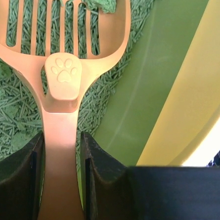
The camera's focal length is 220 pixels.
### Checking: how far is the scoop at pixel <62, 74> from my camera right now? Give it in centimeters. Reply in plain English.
The scoop at pixel <62, 74> is at a depth of 12.0 centimeters.

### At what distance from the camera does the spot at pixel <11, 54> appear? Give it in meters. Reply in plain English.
The distance from the camera to the spot at pixel <11, 54> is 0.129 meters.

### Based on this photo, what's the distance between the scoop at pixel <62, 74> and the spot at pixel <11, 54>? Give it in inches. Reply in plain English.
The distance of the scoop at pixel <62, 74> from the spot at pixel <11, 54> is about 1.6 inches.

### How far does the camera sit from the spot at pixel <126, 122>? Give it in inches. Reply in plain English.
Looking through the camera, the spot at pixel <126, 122> is about 7.4 inches away.

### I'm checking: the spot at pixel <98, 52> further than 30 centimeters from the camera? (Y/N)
N

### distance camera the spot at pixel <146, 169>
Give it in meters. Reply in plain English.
The estimated depth of the spot at pixel <146, 169> from the camera is 0.036 meters.

